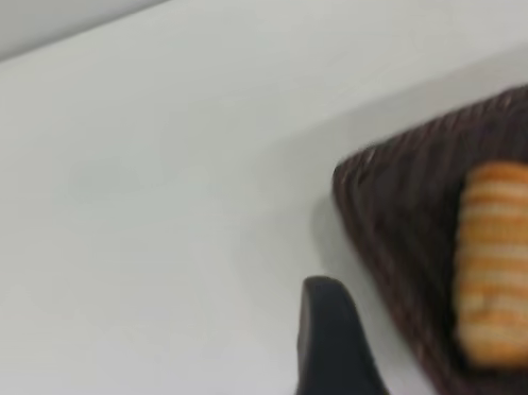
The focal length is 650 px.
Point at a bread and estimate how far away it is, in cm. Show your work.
Location: (494, 262)
Edges: (490, 162), (490, 370)
Apparent span = 370 - 162 = 208 px
True span ~ 14.9 cm
Depth = focal length * true span / apparent span = 650 * 14.9 / 208 = 46.6 cm
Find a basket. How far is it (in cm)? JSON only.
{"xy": [385, 204], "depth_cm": 49.6}
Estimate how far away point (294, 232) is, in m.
0.526
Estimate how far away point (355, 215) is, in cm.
42.9
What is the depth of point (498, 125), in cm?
49.2
